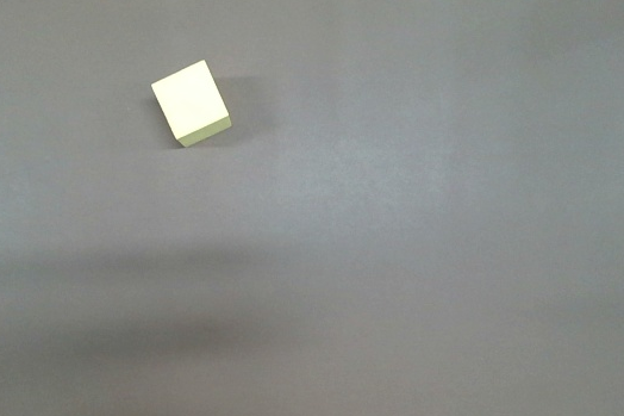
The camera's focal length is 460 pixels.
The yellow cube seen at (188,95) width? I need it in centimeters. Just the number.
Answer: 6.0
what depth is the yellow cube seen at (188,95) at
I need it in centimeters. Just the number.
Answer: 46.9
